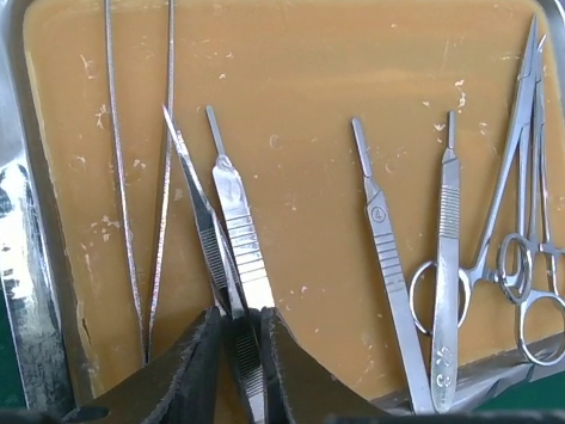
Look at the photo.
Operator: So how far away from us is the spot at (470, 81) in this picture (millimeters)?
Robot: Around 208 millimeters.
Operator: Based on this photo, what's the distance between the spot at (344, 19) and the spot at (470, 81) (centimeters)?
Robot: They're about 6.4 centimeters apart.
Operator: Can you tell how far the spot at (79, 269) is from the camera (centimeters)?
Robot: Maybe 13.7 centimeters.
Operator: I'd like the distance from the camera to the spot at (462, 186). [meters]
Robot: Roughly 0.200 meters.
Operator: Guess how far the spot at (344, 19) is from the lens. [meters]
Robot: The spot at (344, 19) sits about 0.186 meters away.
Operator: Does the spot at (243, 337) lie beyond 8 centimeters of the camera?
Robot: yes
